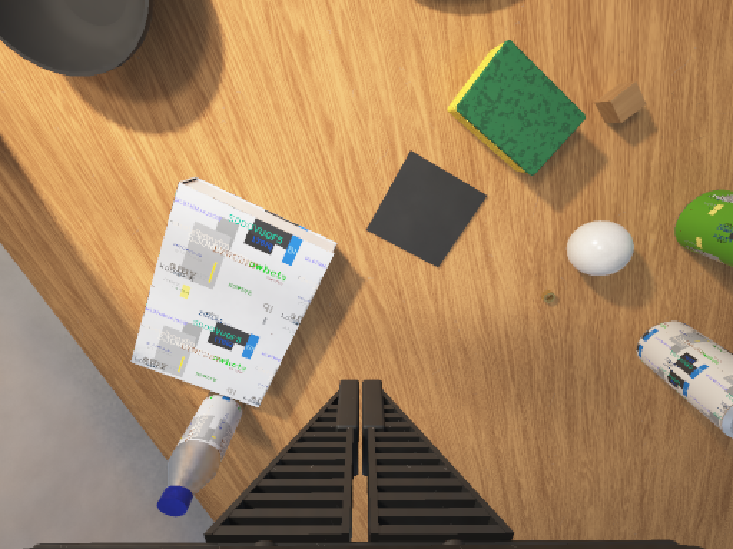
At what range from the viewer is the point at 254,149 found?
13.27 inches

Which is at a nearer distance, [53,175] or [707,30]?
[707,30]

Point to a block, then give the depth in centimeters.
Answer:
[620,102], 29.7 centimeters

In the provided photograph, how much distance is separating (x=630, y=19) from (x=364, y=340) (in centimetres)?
40.6

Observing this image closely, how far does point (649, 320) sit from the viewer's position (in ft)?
1.362

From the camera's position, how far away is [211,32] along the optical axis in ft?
0.976

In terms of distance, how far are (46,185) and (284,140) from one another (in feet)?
0.839

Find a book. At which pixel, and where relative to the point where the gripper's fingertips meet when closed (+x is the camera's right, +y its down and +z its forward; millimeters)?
[228,292], offset (-146, -24, 249)

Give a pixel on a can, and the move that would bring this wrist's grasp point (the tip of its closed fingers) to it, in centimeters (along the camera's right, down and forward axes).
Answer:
[692,369], offset (34.4, 5.7, 24.2)

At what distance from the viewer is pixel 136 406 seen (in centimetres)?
47.8

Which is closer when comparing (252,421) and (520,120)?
(520,120)

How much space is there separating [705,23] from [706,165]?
0.127 meters

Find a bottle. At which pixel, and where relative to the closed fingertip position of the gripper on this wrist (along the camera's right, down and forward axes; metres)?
[199, 452], offset (-0.182, 0.154, 0.260)

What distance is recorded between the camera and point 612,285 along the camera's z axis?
0.396 meters

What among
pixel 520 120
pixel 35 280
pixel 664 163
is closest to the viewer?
pixel 520 120

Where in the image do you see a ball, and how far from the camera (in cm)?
[600, 248], 32.3 cm

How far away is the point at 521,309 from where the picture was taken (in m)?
0.410

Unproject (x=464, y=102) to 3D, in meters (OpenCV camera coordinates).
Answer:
(0.082, -0.144, 0.283)

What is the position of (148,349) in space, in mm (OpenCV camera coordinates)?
(-254, 88, 395)

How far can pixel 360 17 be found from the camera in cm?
29.3

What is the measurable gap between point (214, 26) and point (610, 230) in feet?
1.335

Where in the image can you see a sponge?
(516,109)

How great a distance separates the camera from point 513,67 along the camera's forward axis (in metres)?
0.273
